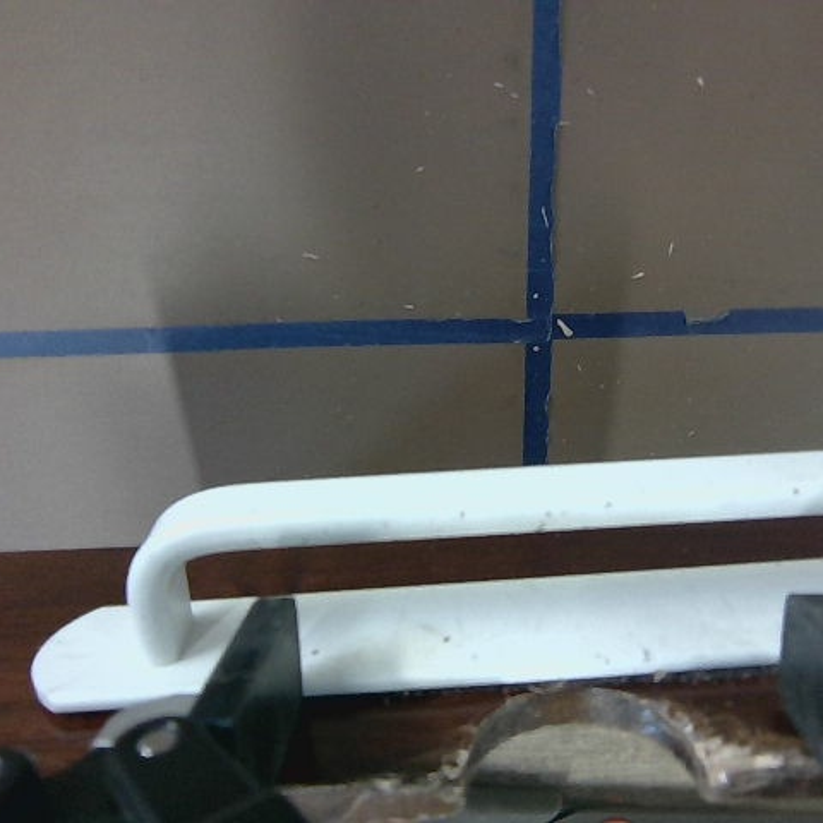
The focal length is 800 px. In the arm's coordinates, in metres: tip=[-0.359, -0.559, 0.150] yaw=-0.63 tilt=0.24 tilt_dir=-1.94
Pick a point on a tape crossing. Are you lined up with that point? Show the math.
Tape crossing: at (539, 326)
Where the gripper would land: (492, 339)
Gap right in the picture: about 0.017 m
Gap up in the picture: about 0.004 m
Picture right, in the arm's axes = (cos(yaw), sin(yaw)) = (cos(-0.63), sin(-0.63)) = (0.808, -0.589)
Picture up, in the arm's axes = (-sin(yaw), cos(yaw)) = (0.589, 0.808)
Move = gap right * picture right + gap up * picture up = 0.017 * (0.808, -0.589) + 0.004 * (0.589, 0.808) = (0.016, -0.007) m
Goal = tip + move = (-0.359, -0.559) + (0.016, -0.007) = (-0.343, -0.566) m
Length of the move = sqrt(0.016^2 + (-0.007)^2) = 0.017 m
Lined up (within 0.02 m)? 0.017 < 0.02, so yes
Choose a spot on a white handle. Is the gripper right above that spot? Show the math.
White handle: at (552, 496)
Where the gripper would land: (492, 339)
Gap right in the picture: about 0.002 m
Gap up in the picture: about 0.024 m (as if seen from straight overhead; perspective puts the point's pixel below the landing spot)
Picture right, in the arm's axes = (cos(yaw), sin(yaw)) = (cos(-0.63), sin(-0.63)) = (0.808, -0.589)
Picture up, in the arm's axes = (-sin(yaw), cos(yaw)) = (0.589, 0.808)
Move = gap right * picture right + gap up * picture up = 0.002 * (0.808, -0.589) + 0.024 * (0.589, 0.808) = (0.016, 0.018) m
Goal = tip + move = (-0.359, -0.559) + (0.016, 0.018) = (-0.343, -0.541) m
Length of the move = sqrt(0.016^2 + 0.018^2) = 0.024 m
Lined up (within 0.02 m)? 0.024 >= 0.02, so no
